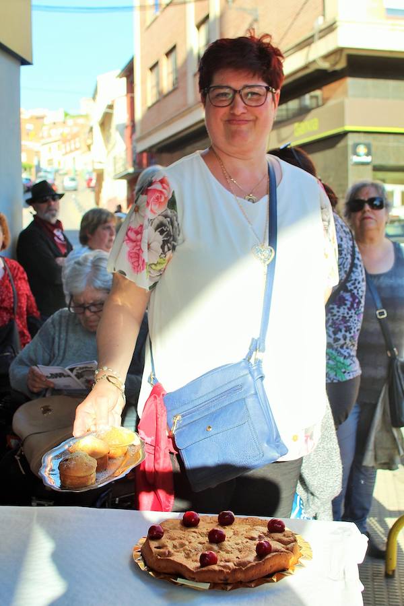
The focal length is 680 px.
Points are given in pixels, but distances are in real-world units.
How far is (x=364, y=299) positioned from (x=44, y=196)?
11.7 feet

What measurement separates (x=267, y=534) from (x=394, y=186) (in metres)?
11.6

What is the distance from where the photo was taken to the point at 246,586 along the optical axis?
4.30 ft

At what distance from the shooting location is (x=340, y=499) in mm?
3160

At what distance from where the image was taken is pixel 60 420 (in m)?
2.68

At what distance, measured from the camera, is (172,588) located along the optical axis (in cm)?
131

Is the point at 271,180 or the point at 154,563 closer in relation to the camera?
the point at 154,563

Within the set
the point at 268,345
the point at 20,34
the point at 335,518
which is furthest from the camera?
the point at 20,34

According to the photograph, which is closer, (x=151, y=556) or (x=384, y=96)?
(x=151, y=556)

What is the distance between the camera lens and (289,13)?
42.8 ft

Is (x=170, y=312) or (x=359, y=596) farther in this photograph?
(x=170, y=312)

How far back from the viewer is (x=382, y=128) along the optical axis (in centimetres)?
1160

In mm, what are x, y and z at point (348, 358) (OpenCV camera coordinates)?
(636, 241, 2943)

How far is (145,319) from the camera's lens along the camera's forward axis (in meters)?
3.12

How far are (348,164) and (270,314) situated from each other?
10309 mm

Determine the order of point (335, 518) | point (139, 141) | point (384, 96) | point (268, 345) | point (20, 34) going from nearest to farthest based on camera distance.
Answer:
point (268, 345) → point (335, 518) → point (20, 34) → point (384, 96) → point (139, 141)

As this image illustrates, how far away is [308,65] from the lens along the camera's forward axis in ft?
39.1

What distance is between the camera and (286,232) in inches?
72.8

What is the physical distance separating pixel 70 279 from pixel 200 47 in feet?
55.3

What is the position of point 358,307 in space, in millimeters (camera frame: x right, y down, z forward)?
(676, 19, 2930)

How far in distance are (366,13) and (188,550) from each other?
1143cm

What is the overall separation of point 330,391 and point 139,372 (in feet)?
2.75

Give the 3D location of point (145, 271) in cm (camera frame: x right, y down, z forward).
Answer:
(-15, -8, 177)
